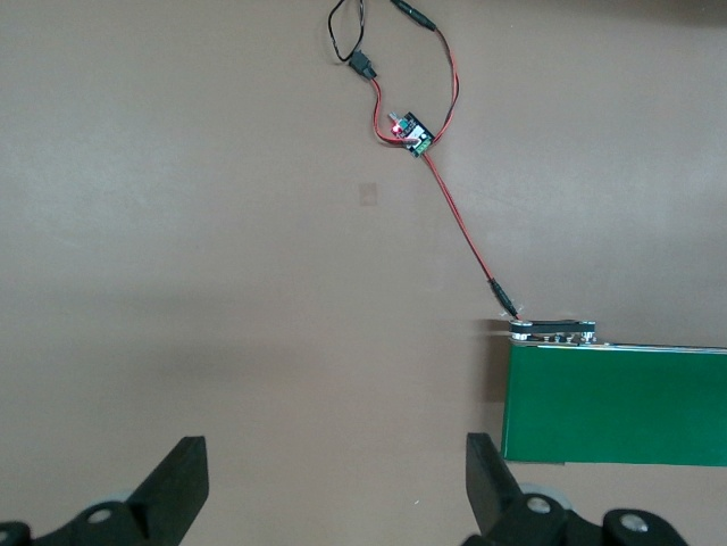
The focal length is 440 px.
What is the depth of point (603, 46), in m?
0.571
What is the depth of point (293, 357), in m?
0.601
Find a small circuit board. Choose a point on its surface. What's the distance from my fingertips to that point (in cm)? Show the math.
Where the fingertips would meet: at (339, 444), depth ≈ 16.4 cm
Small circuit board: at (407, 127), depth ≈ 56.5 cm
Forward = object depth − fingertip depth = 56.5 − 16.4 = 40.1 cm
Right of the fingertips ≈ 6.2 cm
Down from the fingertips ≈ -25.5 cm
Straight-line distance = √(forward² + right² + down²) = √(40.1² + 6.2² + (-25.5)²) = 47.9 cm
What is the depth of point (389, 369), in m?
0.607
